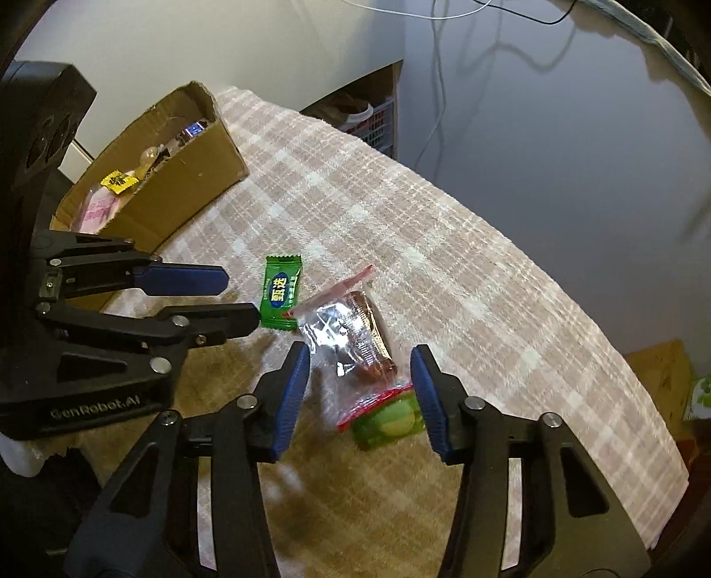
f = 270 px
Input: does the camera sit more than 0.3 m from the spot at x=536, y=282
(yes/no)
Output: No
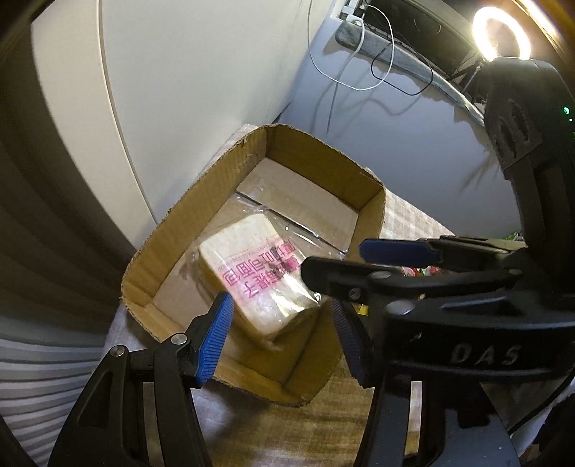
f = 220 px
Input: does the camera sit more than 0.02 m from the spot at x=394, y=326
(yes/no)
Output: Yes
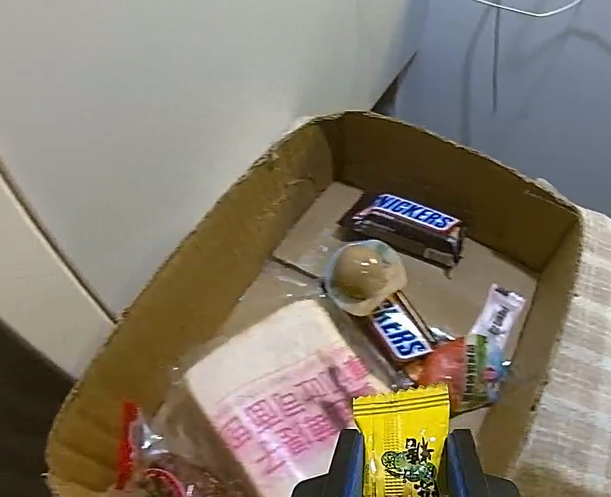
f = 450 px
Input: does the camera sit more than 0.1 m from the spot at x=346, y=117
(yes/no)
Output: Yes
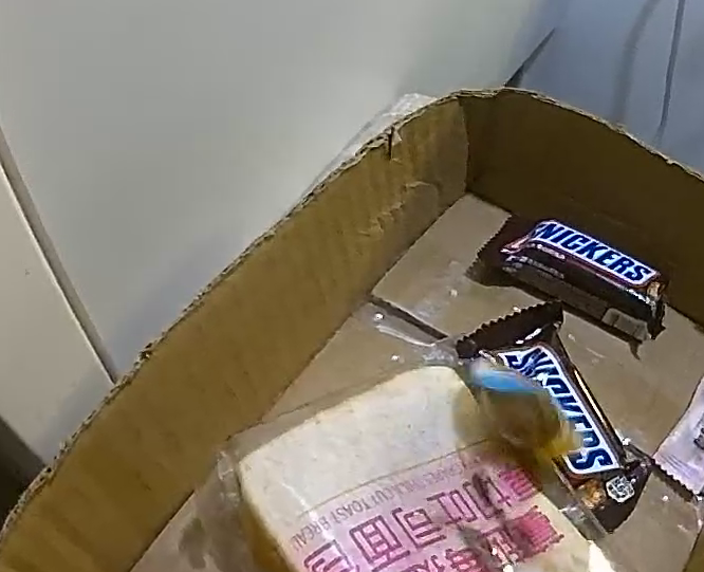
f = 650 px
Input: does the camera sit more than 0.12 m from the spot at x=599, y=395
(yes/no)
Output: Yes
